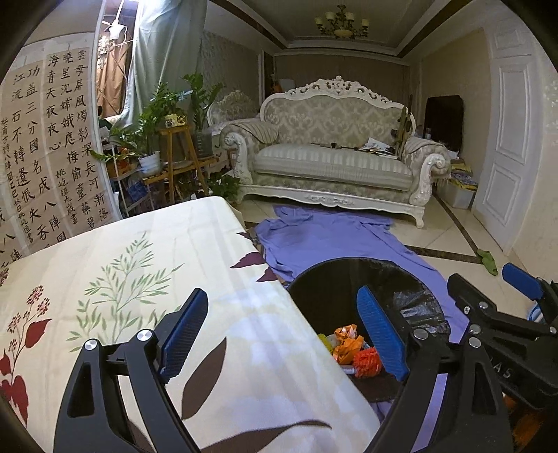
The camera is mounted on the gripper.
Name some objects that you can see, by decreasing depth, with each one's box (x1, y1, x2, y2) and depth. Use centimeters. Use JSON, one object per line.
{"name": "green potted plant", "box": [208, 172, 240, 206], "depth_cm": 158.2}
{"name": "white ornate sofa", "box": [220, 76, 450, 228], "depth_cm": 157.6}
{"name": "purple cloth", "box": [255, 206, 468, 451], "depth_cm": 139.5}
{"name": "wooden plant stand", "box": [143, 125, 217, 205], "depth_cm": 130.6}
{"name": "green potted plant", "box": [182, 73, 224, 157], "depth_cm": 117.7}
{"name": "green potted plant", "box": [150, 82, 191, 128], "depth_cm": 107.8}
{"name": "green potted plant", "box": [111, 104, 162, 175], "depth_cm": 104.8}
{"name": "black trash bin", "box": [288, 258, 450, 402], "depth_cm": 38.0}
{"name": "orange crumpled wrapper", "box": [332, 324, 364, 365], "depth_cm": 31.6}
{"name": "red mesh ball", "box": [352, 347, 383, 377], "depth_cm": 28.1}

